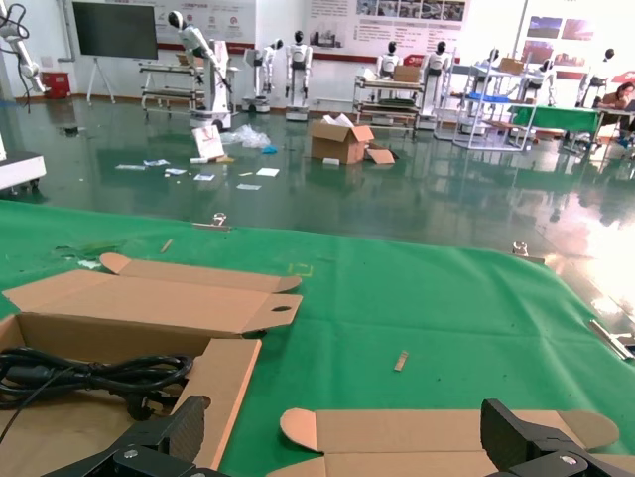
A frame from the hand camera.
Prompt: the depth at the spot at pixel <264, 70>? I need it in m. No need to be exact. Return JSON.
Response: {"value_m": 5.4}

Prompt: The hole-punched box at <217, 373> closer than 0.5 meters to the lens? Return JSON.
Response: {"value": true}

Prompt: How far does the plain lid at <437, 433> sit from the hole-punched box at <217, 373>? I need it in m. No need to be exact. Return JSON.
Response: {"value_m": 0.2}

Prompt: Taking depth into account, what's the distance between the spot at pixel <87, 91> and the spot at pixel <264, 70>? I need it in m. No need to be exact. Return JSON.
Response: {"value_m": 2.7}

